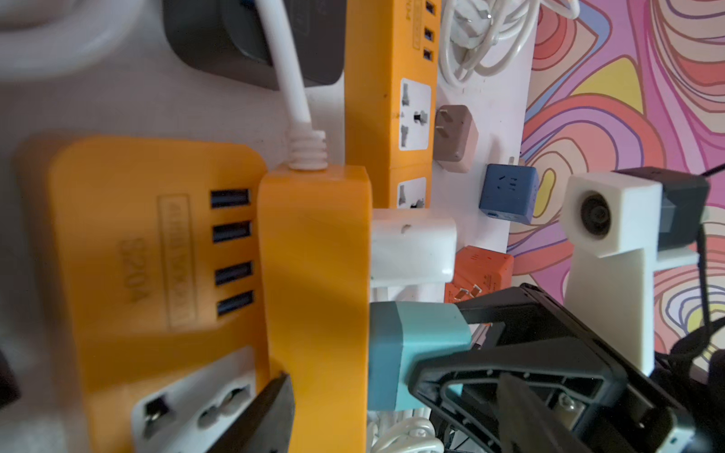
**Quick one: depth of the spot at pixel (79, 363)? (in millimeters)**
75 millimeters

**The spot at pixel (330, 391) and the spot at pixel (360, 140): which of them is farther from the lens?**
the spot at pixel (360, 140)

**Give me the direct distance from the spot at pixel (255, 242) to the spot at pixel (360, 140). (in millimeters)**
84 millimeters

